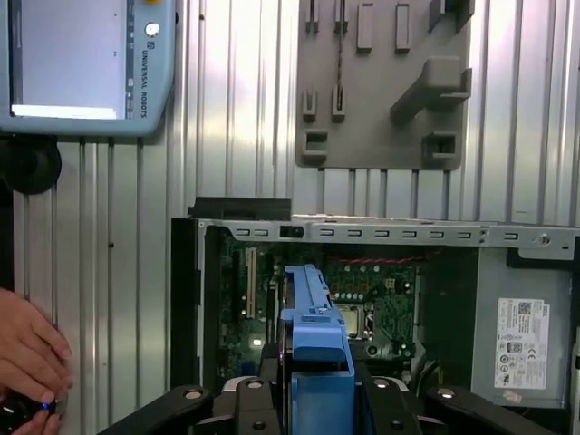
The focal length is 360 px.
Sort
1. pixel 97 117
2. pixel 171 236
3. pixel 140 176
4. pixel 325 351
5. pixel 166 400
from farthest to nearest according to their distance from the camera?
pixel 140 176 > pixel 97 117 > pixel 171 236 > pixel 325 351 > pixel 166 400

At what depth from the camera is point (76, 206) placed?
484 mm

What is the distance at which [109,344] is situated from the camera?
492mm

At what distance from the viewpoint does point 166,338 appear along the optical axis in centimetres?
48.7

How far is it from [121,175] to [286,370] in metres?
0.428

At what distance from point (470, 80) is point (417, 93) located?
4.49 inches

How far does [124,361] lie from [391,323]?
0.365m

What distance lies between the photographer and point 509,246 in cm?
28.8

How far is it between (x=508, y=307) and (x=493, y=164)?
21.9cm

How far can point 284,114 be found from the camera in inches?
18.19

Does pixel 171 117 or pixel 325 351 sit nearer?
pixel 325 351

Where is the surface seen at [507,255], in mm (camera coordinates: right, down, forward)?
(184, 27, 299)

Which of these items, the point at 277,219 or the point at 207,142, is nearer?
the point at 277,219

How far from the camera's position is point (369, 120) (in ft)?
1.470

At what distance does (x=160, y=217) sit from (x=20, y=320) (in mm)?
227

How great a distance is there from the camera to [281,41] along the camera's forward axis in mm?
458

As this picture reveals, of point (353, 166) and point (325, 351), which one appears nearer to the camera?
point (325, 351)

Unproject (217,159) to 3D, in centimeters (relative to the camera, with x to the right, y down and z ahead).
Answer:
(-9.2, -8.2, 47.0)

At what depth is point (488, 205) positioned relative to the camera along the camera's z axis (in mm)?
452

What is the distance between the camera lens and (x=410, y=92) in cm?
36.0

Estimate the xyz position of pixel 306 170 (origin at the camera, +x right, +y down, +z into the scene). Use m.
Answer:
(0.024, -0.067, 0.463)

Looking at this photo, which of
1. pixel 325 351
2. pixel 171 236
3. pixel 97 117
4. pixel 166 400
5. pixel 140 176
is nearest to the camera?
pixel 166 400

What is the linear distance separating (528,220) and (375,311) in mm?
225
